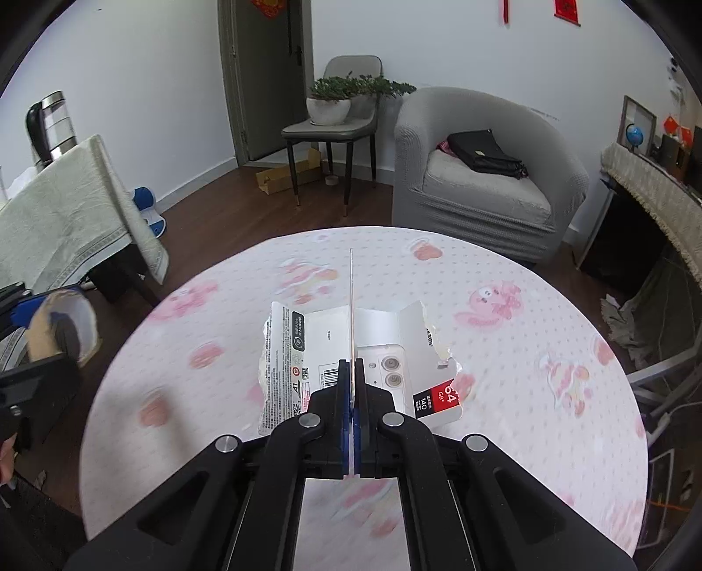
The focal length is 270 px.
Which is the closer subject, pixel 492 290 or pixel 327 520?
pixel 327 520

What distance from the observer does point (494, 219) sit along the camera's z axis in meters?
0.81

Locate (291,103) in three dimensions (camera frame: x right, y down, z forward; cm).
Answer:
(-58.5, -189.8, 211.7)

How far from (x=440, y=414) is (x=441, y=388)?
0.01m

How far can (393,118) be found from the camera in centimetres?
126.7

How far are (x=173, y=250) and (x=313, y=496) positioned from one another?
4.782 ft

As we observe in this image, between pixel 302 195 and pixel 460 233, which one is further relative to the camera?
pixel 302 195

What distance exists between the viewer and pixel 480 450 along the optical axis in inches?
2.39

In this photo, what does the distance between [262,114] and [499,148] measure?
6.573 ft

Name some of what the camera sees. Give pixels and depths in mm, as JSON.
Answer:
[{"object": "flattened white package", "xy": [307, 351], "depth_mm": 141}]

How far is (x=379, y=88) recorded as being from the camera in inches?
39.46

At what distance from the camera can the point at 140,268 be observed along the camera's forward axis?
1.03m

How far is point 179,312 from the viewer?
21.4cm

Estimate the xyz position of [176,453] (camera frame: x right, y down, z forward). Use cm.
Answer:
(-11.6, 10.5, 12.9)

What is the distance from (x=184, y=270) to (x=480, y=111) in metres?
1.58

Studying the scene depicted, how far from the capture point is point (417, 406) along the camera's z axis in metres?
0.12

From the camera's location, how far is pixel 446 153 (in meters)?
1.00
